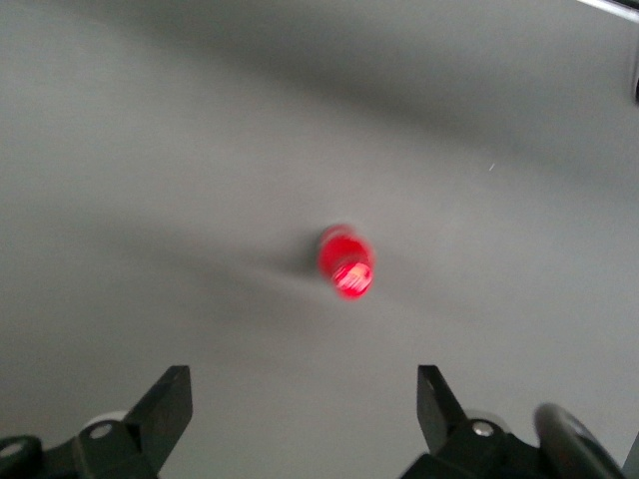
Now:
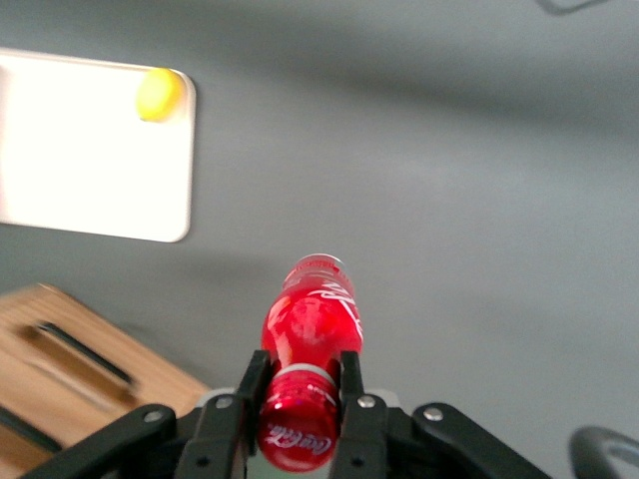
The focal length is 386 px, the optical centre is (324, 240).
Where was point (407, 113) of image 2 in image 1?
[196, 74]
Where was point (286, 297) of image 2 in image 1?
moved
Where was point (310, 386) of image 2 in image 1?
moved
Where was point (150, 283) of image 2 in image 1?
out of view
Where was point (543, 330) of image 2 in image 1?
[354, 382]
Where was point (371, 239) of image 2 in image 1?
[137, 234]
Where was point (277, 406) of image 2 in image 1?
moved
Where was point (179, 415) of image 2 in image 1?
on the gripper
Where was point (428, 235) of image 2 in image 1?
[213, 239]
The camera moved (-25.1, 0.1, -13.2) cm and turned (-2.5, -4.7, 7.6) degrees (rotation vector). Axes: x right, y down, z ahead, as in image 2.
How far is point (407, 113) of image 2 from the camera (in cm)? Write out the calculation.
In image 1: (196, 74)
Lens distortion: small
Corrected for the turn = (196, 74) rotated by (2.5, 4.7, -7.6) degrees = (207, 75)
Shift in x = 207 − 407 = -200 px
Pixels from centre = 207 − 324 = -117 px
Depth = (focal length × move right − pixels from centre × move ahead) ÷ shift = (386 × (-25.1) − (-117) × (-13.2)) ÷ (-200) = (-9688.6 − 1544.4) ÷ (-200) = -11233 ÷ (-200) = 56.2 cm
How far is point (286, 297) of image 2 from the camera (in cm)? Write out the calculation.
In image 1: it moved, so can't triangulate
Depth ≈ 18.3 cm
